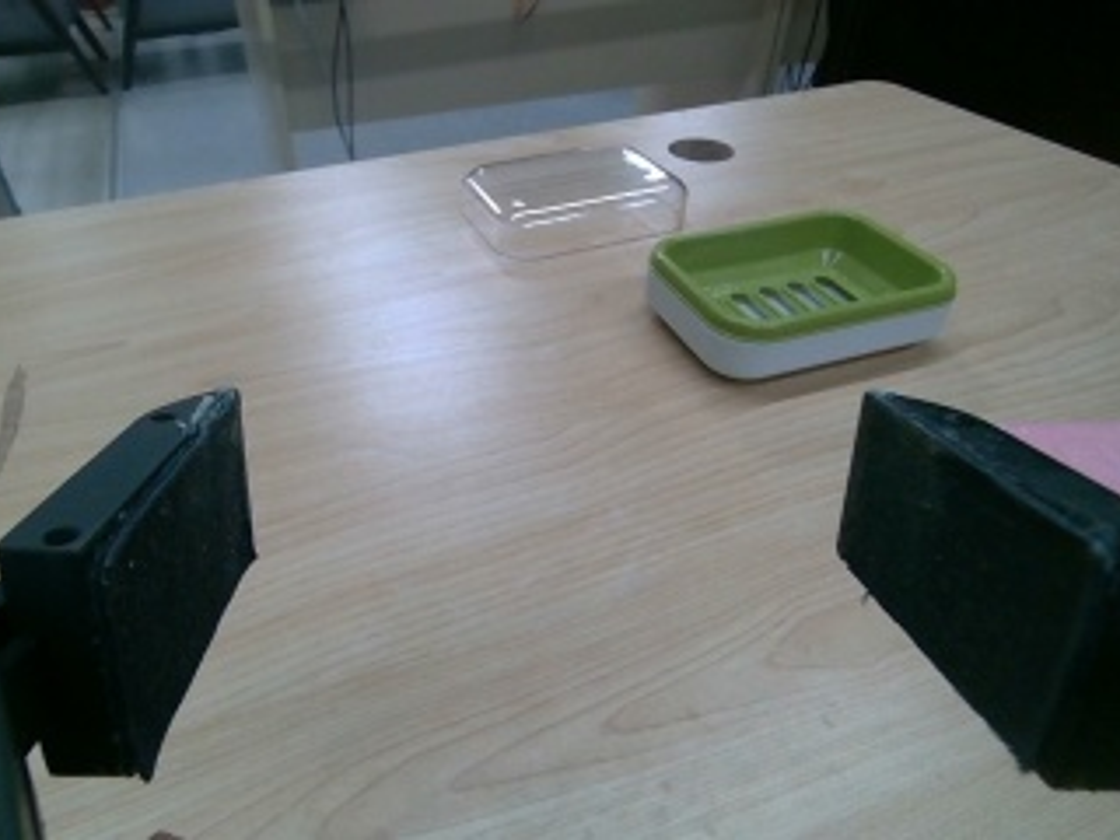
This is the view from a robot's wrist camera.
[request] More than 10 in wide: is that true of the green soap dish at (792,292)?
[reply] No
